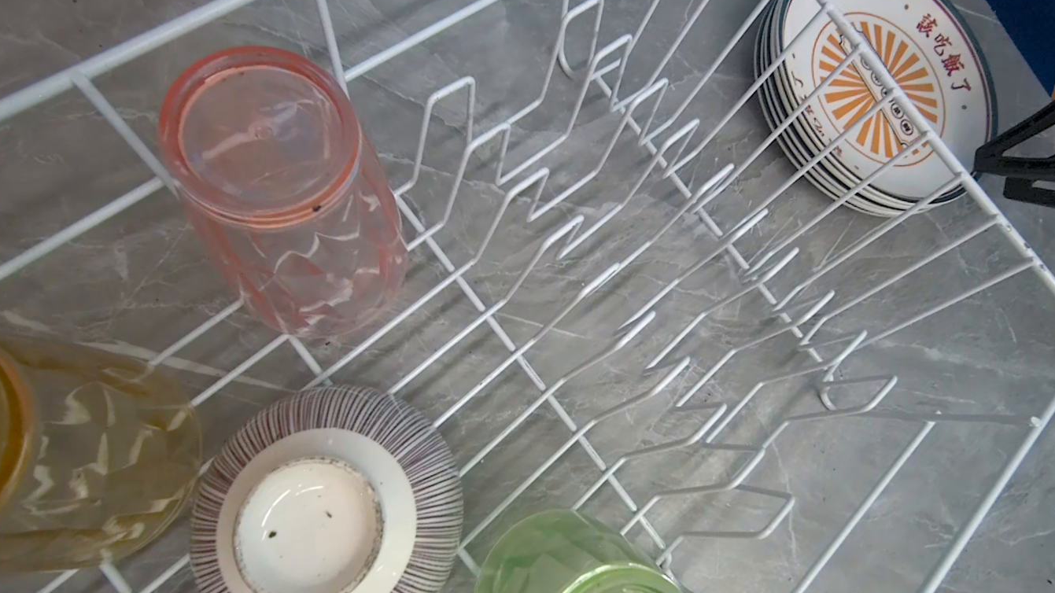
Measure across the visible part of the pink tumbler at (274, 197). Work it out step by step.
Physical span ≈ 6.6 cm
Edges: (199, 235), (373, 148)
Apparent span = √((373 − 199)² + (235 − 148)²) = 195 px
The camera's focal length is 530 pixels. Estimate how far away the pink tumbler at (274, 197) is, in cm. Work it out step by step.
Distance = focal length × physical span / apparent span = 530 × 6.6 / 195 = 17.9 cm
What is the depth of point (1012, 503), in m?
0.371
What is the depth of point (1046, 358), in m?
0.406
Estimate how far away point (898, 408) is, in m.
0.362
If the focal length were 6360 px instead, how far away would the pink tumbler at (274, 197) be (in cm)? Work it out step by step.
Distance = focal length × physical span / apparent span = 6360 × 6.6 / 195 = 215.3 cm
